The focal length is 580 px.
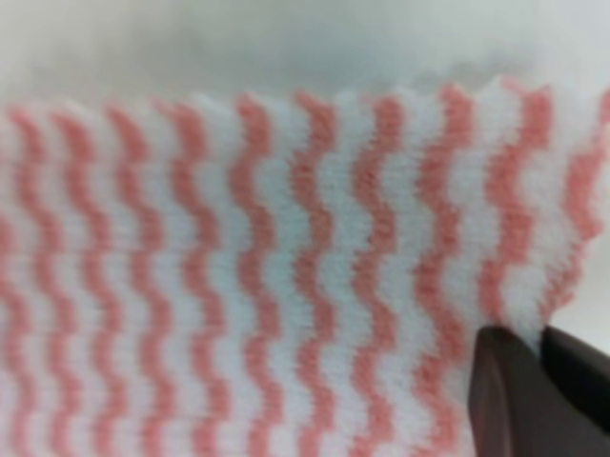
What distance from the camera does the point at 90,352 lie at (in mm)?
159

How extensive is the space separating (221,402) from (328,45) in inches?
3.69

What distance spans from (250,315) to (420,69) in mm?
73

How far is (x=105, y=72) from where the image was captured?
149mm

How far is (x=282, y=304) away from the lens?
14.6 cm

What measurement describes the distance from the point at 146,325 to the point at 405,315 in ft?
0.22

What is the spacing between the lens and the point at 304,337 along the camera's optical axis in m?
0.14

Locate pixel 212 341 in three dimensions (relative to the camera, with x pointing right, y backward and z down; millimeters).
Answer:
(-22, -151, 25)

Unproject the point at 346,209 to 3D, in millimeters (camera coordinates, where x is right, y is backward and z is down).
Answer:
(12, -139, -9)

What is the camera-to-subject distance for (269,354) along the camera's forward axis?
0.485 feet

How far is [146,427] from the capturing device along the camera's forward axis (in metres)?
0.16

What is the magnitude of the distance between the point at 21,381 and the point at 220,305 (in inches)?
2.49

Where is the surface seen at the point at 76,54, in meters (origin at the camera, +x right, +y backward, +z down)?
(-0.056, -0.151, -0.049)

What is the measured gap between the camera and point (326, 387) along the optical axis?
5.71 inches

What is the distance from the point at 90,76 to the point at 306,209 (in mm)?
66

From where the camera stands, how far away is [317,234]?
0.14m

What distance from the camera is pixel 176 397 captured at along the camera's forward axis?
0.505 ft

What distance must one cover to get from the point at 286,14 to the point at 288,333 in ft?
0.26
